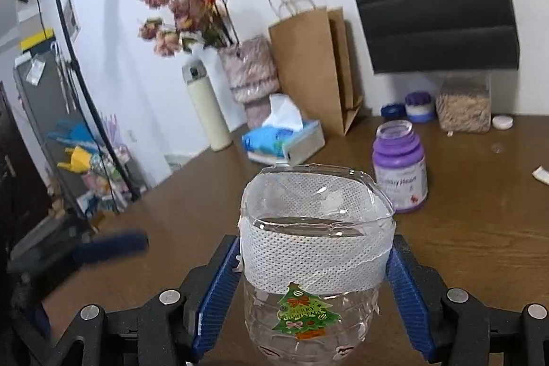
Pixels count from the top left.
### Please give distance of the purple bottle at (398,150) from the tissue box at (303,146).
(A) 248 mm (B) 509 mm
(A) 248 mm

